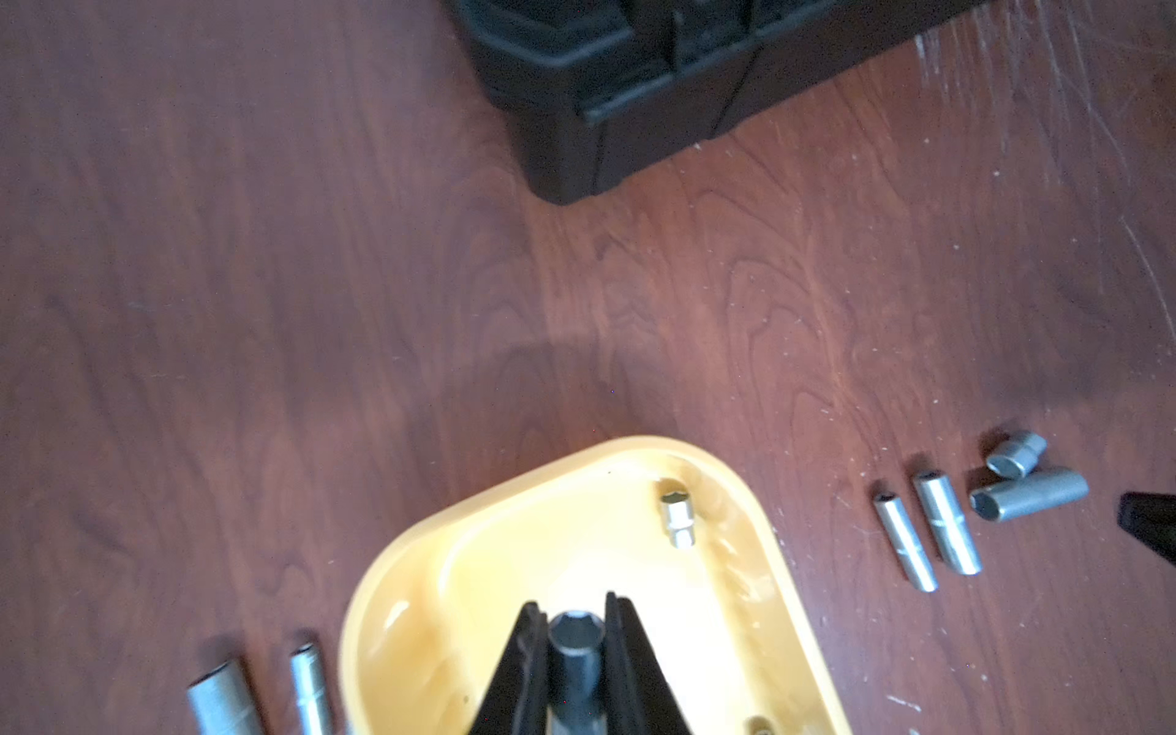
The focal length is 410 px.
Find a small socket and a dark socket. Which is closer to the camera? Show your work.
Small socket: pixel (675, 518), depth ≈ 21.0 cm
Dark socket: pixel (571, 653), depth ≈ 7.5 cm
Comparison: 7.5 < 21.0
Answer: dark socket
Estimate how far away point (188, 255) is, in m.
0.221
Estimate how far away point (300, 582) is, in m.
0.212
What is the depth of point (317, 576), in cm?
21.3
